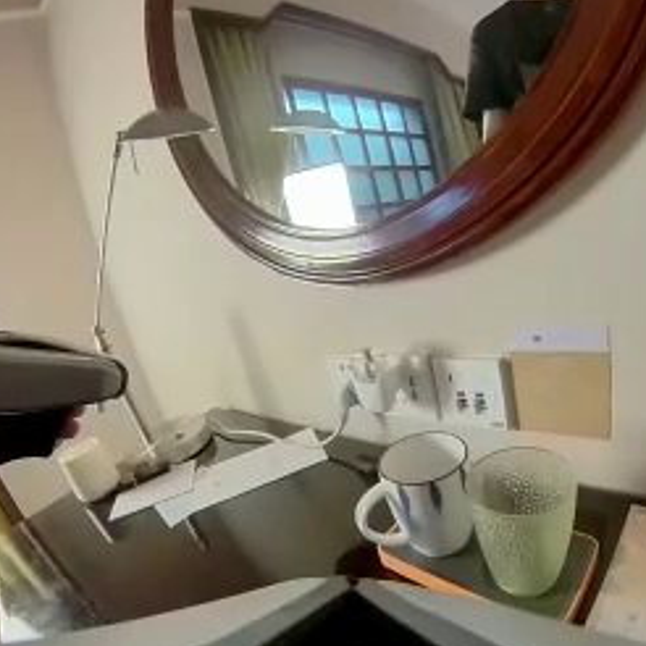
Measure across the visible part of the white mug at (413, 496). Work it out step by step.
Actual size ≈ 9.9 cm
Endpoints: (413, 437), (413, 547)
Size in the image = 547 − 437 = 110 px
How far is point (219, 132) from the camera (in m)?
0.558
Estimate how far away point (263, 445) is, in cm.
67.8
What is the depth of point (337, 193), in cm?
45.1
